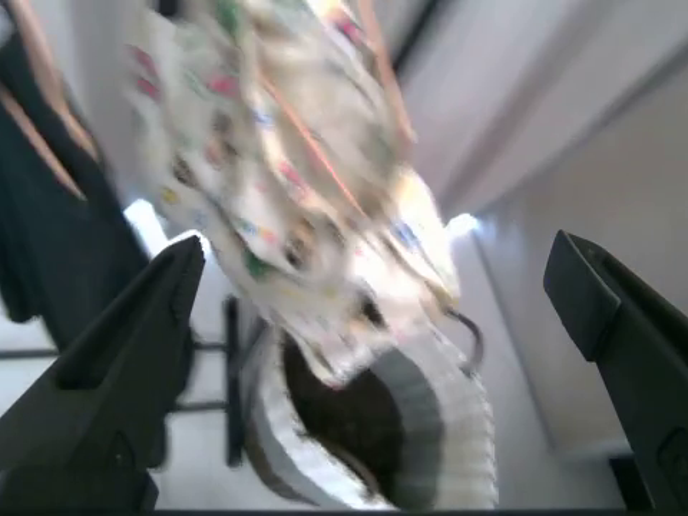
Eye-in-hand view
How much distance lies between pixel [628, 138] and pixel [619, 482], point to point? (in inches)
41.4 inches
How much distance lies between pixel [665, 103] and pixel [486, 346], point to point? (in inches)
31.6 inches
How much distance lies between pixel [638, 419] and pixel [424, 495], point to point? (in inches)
34.0 inches
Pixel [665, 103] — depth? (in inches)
42.7 inches
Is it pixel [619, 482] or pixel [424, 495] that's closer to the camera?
pixel [424, 495]
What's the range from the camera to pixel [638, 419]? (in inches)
5.3 inches
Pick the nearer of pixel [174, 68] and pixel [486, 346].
pixel [174, 68]
